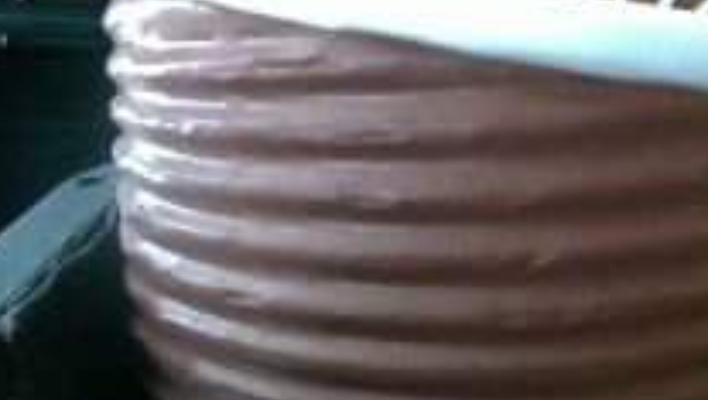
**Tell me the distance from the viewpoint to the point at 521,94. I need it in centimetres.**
4.9 centimetres

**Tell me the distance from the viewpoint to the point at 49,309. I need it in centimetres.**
7.0 centimetres

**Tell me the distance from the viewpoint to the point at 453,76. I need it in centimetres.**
4.9 centimetres

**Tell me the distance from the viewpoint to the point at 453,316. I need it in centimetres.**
5.6 centimetres

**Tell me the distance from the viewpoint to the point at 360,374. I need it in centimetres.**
6.0 centimetres

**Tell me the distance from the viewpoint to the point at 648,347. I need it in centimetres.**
5.6 centimetres

